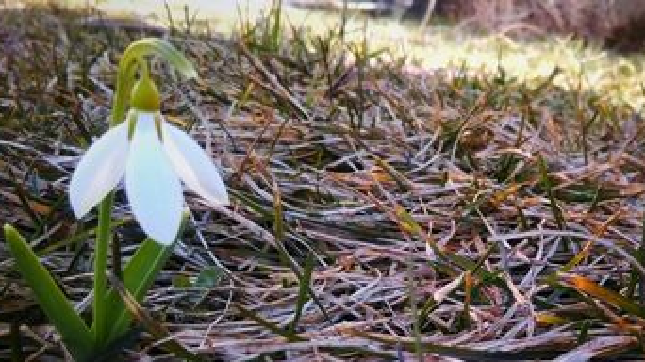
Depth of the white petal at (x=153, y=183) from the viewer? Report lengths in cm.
17.0 centimetres.

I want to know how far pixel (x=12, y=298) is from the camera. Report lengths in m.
Its depth is about 0.220 metres.

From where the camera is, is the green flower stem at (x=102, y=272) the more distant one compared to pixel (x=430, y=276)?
no

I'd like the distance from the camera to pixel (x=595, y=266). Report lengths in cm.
25.9 centimetres from the camera.

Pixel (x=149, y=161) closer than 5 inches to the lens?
no

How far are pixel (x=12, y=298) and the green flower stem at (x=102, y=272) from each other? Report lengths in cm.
Roughly 3.7 centimetres in a straight line.

